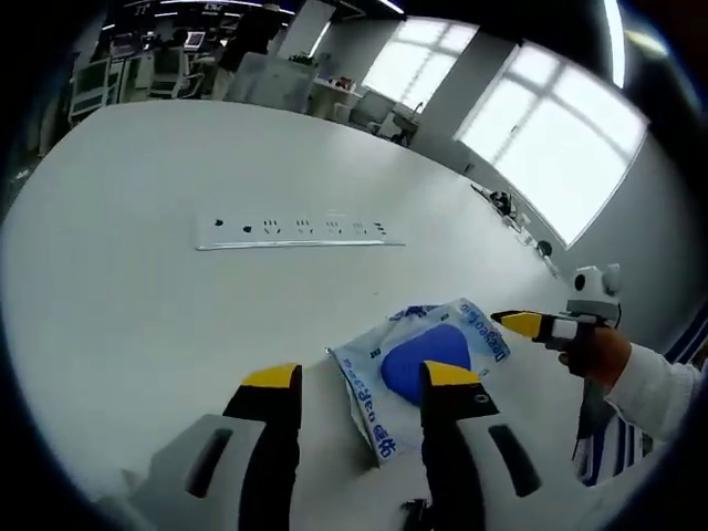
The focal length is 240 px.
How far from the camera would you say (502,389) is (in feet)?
0.795

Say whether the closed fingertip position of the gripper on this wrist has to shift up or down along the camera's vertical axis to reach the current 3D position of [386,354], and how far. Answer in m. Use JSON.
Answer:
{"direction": "down", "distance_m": 0.030}

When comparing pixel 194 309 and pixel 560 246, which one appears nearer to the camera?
pixel 194 309

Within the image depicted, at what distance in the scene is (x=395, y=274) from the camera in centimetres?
29.8

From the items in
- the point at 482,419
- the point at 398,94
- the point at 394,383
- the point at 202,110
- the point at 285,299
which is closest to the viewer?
the point at 482,419

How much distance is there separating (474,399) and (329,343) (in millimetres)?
140

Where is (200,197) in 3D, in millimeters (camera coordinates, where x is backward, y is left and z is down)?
(-225, 194, -80)

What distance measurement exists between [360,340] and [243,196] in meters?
0.223

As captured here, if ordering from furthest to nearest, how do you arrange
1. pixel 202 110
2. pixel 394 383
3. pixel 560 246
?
pixel 560 246
pixel 202 110
pixel 394 383

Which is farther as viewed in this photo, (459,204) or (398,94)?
(398,94)

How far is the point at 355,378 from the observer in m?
0.162

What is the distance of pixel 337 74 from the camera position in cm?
382.0

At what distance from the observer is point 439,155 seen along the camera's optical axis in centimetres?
243.2

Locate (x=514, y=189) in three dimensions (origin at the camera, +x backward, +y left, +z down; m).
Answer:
(-1.828, -1.495, -0.718)

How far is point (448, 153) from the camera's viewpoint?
2.336 meters

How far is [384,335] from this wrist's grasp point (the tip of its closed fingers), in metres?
0.089

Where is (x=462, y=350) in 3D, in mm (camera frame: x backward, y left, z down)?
(-224, -111, 94)

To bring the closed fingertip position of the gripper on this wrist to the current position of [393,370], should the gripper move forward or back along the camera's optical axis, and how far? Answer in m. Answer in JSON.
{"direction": "forward", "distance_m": 0.063}

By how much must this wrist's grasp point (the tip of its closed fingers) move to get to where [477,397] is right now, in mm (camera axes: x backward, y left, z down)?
(50, -50, 4)

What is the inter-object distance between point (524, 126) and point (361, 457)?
8.882ft

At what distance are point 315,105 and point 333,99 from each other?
323mm

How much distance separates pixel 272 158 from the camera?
0.358 metres

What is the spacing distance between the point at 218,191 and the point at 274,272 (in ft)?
0.469

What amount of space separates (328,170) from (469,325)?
356 mm

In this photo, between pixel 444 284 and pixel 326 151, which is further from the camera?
pixel 326 151

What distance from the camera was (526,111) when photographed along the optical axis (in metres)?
1.556

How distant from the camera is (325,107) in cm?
262.1
